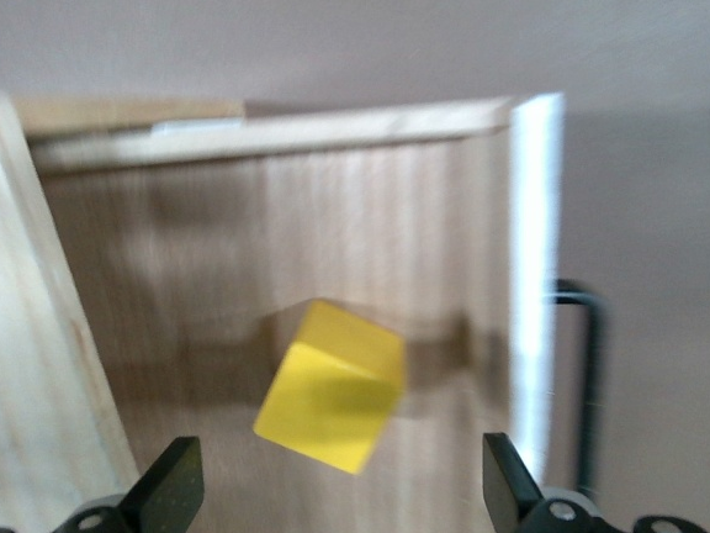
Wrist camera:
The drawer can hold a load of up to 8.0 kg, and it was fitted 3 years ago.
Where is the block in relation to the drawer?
The block is inside the open wooden drawer.
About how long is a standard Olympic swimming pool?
50 metres
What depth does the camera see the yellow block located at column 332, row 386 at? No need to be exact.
185 mm
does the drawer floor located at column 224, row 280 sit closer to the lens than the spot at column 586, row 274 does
yes
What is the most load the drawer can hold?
The drawer can hold up to 8.0 kg.
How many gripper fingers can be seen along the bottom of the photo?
Two
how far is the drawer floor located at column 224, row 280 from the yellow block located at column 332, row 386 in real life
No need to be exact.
71 mm
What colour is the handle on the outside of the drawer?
Black
